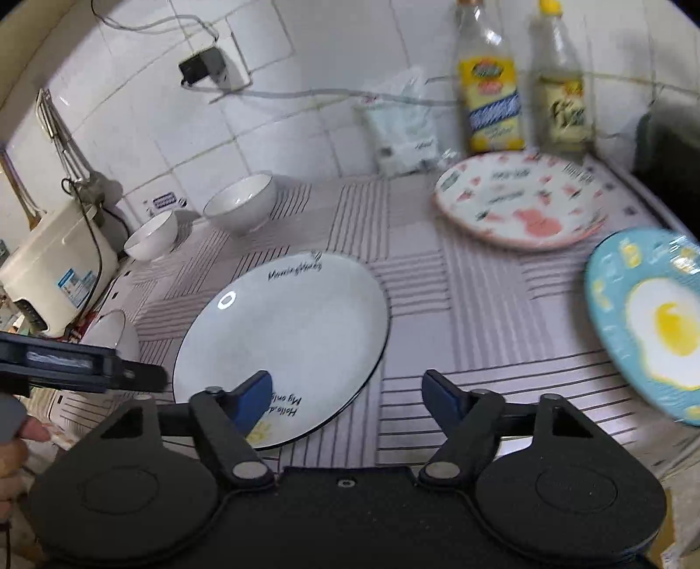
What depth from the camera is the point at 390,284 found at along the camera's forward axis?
11.83 inches

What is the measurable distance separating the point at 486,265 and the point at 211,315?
267 millimetres

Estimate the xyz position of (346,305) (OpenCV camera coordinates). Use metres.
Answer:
(0.001, 0.004, 0.278)

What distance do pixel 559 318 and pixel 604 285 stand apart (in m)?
0.049

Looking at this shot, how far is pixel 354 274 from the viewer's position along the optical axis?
282 mm

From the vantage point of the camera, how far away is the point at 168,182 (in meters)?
0.535

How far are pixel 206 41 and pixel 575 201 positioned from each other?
0.548 meters

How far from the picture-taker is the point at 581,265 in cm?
23.9

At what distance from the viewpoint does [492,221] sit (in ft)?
1.012

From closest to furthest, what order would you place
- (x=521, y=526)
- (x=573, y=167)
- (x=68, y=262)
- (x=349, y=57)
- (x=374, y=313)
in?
(x=521, y=526) < (x=374, y=313) < (x=573, y=167) < (x=349, y=57) < (x=68, y=262)

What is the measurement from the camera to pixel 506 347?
21.6cm

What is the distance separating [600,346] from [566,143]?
302 millimetres

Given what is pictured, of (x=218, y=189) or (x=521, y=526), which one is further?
(x=218, y=189)

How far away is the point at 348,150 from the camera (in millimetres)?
476

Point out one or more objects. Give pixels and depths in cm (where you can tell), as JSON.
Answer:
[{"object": "dark appliance", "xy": [670, 158]}, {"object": "blue fried-egg plate", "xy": [652, 324]}, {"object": "plastic bag", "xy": [405, 127], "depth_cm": 38.7}, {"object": "white rice cooker", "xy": [57, 263]}, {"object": "pink patterned plate", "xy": [521, 204], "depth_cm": 31.7}]

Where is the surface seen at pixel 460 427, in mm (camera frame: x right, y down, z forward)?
(28, 31, 73)

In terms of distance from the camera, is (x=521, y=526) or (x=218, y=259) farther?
(x=218, y=259)

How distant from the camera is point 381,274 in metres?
0.313
